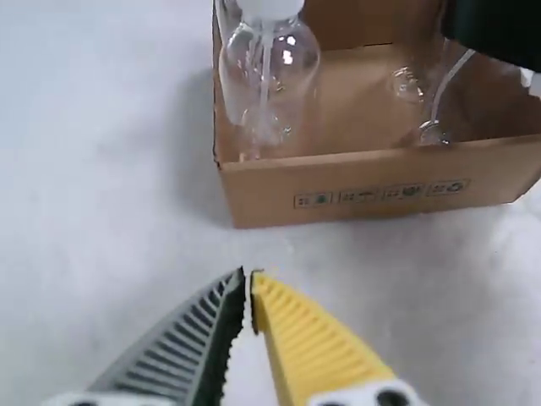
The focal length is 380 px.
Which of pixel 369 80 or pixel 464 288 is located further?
pixel 369 80

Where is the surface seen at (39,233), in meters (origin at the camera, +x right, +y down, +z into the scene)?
(-0.125, 0.016, 0.206)

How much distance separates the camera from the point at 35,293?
18.8cm

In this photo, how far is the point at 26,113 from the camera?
256 millimetres

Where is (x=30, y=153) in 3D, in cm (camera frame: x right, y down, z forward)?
(-15.0, -3.1, 23.7)

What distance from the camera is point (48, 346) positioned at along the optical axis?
0.175 meters

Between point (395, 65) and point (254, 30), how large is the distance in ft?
0.552

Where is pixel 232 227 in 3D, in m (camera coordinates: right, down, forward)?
(-0.021, 0.013, 0.204)

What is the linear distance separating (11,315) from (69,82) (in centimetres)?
16.6

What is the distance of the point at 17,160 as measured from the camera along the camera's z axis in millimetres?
234

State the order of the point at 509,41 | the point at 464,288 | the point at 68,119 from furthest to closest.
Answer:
the point at 68,119
the point at 464,288
the point at 509,41

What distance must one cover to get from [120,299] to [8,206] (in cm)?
9.3

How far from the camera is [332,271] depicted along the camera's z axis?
0.188 metres

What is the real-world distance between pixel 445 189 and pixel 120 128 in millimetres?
197

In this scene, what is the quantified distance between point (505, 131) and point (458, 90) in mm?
54

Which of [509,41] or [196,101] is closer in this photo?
[509,41]

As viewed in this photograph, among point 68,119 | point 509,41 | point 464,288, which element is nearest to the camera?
point 509,41

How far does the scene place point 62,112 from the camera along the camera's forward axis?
25.5 cm

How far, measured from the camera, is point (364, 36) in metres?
0.279

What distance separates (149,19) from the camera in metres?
0.309

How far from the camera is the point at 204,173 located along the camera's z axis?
0.224 m

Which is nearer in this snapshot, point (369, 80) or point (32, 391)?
point (32, 391)

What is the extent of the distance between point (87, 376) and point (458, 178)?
7.60 inches
